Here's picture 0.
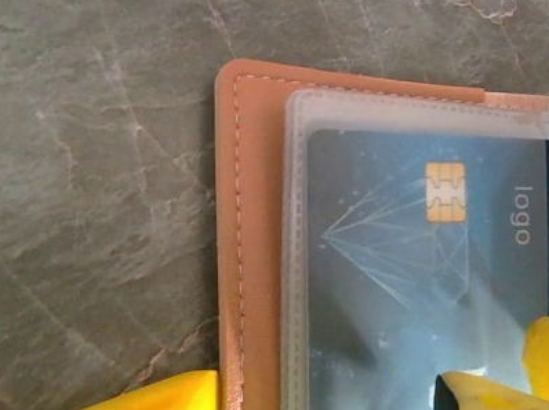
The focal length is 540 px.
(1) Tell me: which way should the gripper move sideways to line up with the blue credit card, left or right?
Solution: right
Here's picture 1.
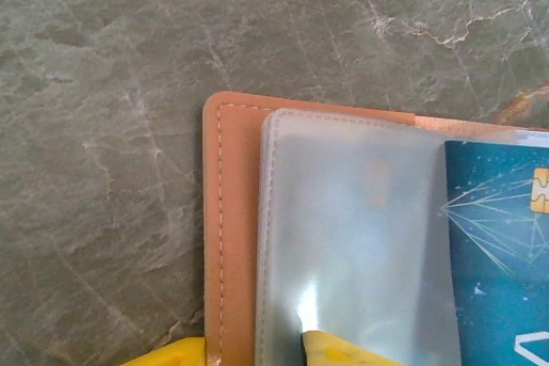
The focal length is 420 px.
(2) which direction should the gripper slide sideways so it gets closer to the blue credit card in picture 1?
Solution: right
